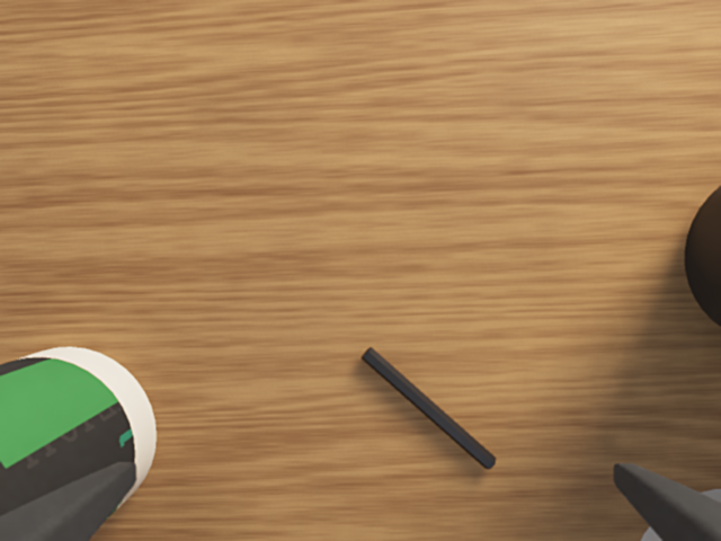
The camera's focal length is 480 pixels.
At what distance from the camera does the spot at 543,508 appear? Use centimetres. 17.4 centimetres
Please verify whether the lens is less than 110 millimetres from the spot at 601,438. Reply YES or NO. NO
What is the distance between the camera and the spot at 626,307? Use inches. 6.6 inches
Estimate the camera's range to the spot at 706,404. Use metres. 0.169 metres
